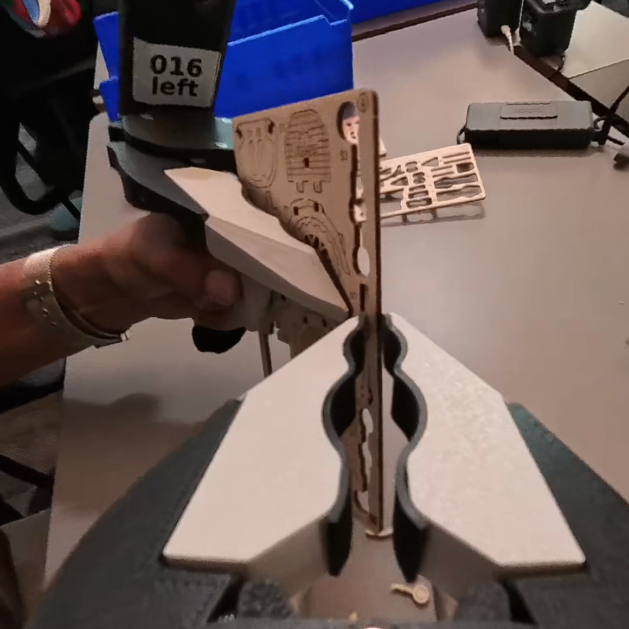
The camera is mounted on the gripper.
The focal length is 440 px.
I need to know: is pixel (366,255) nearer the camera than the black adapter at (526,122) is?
yes
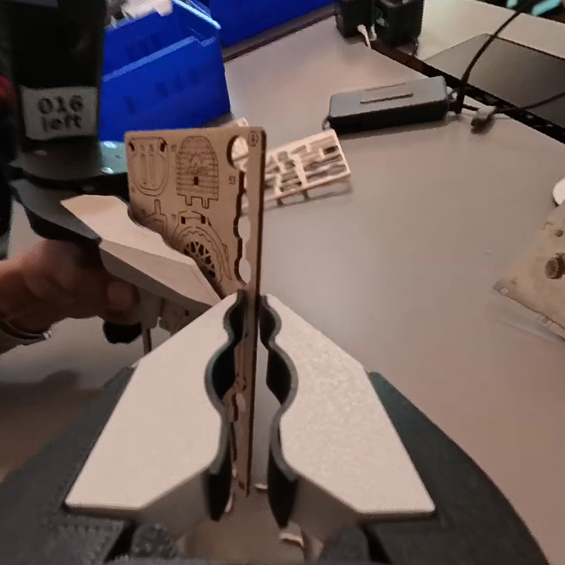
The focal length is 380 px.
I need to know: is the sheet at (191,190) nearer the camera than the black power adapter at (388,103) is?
yes
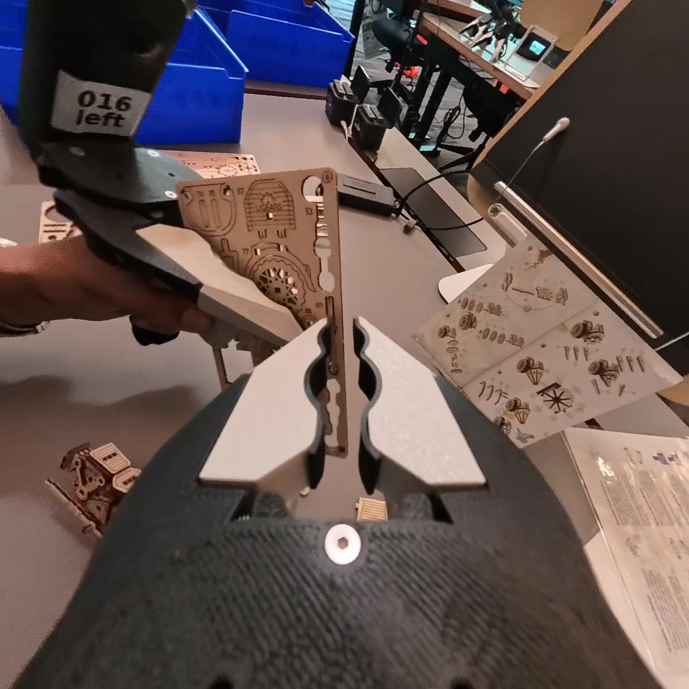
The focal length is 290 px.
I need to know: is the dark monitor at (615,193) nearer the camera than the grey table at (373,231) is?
yes
